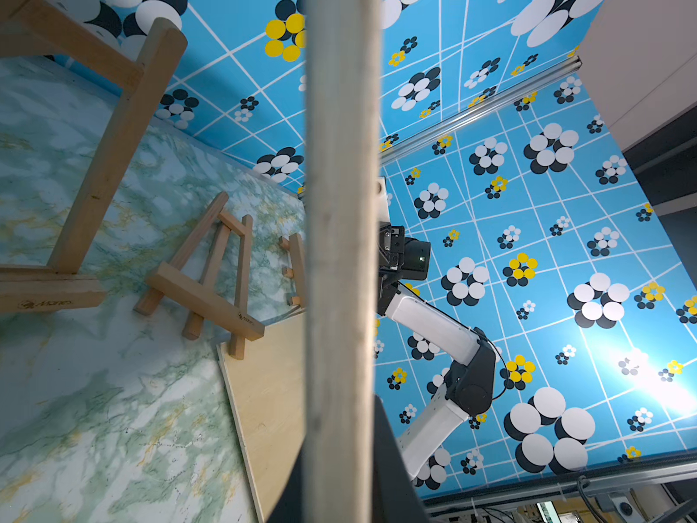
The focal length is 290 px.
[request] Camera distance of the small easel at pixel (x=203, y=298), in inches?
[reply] 16.0 inches
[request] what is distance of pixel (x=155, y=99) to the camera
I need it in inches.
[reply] 8.9 inches
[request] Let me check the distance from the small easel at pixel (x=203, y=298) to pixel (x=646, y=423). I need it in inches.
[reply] 42.7 inches
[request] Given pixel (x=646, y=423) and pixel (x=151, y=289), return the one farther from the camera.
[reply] Pixel (x=646, y=423)
